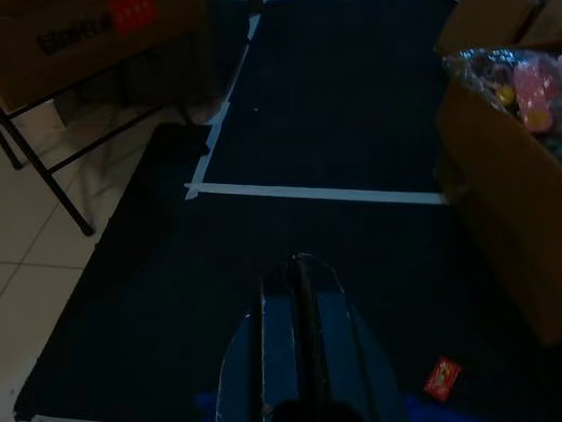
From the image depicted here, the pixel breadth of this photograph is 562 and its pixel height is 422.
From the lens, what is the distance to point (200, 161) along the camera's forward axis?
1.24m

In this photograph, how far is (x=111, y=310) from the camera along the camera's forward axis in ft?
3.02

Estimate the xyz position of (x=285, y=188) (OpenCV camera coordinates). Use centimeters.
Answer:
(1.1, -5.7, 113.9)

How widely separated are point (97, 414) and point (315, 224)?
0.59 m

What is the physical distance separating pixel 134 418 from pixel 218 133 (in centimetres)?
81.9

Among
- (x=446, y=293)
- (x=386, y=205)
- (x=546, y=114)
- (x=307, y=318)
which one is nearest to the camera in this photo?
(x=307, y=318)

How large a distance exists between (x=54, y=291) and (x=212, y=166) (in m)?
0.51

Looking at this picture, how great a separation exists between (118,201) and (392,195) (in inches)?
27.75

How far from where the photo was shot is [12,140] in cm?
138.5

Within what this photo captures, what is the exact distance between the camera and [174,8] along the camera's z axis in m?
0.90

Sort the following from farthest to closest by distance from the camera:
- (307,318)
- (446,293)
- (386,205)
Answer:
(386,205) → (446,293) → (307,318)

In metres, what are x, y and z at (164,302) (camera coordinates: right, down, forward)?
(-0.246, 0.193, 0.924)

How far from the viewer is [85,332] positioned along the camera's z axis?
0.89m

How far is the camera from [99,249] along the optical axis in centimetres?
103.8

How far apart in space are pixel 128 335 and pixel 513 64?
2.866 ft

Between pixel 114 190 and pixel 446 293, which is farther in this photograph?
pixel 114 190

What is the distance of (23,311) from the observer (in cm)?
93.8

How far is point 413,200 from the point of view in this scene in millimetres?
1084

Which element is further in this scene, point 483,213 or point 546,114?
point 483,213

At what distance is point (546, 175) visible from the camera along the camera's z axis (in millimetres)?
712

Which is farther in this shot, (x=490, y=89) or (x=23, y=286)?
(x=23, y=286)

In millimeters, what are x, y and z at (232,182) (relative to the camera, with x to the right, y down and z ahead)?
(-128, -76, 1170)

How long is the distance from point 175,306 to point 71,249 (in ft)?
1.09
